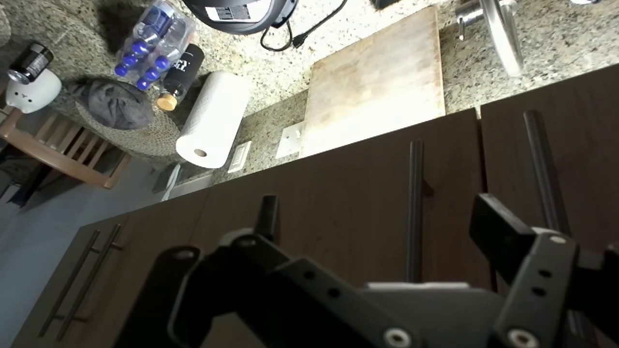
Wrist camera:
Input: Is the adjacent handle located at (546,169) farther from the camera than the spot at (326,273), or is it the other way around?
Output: the adjacent handle located at (546,169)
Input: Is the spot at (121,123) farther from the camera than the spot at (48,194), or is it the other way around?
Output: the spot at (48,194)
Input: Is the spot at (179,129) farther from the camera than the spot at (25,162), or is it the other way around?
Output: the spot at (25,162)
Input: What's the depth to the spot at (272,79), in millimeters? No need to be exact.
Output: 1162 millimeters
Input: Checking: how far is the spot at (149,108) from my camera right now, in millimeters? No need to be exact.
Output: 1166 millimeters
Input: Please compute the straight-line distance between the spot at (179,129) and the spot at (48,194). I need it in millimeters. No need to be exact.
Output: 2412 millimeters
